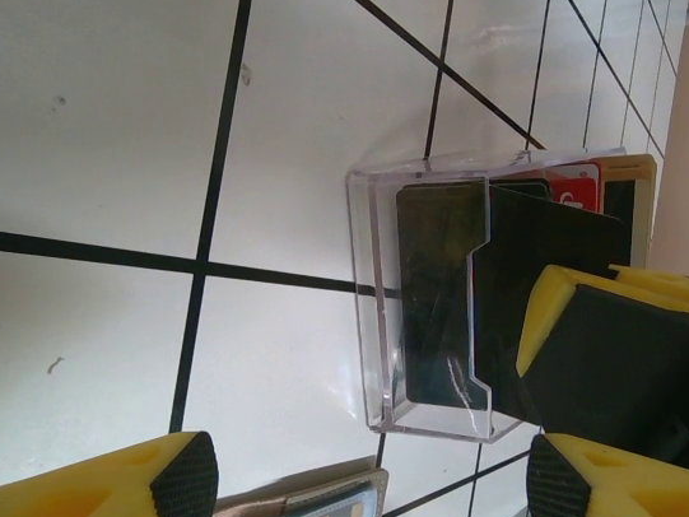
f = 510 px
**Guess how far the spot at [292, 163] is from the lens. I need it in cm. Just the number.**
16.2

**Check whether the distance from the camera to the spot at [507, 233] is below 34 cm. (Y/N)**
Y

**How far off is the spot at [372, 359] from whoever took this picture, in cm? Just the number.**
20.2

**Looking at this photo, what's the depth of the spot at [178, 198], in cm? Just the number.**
13.4

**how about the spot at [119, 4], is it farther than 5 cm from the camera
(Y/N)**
Y

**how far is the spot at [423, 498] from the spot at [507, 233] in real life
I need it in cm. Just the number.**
14.8

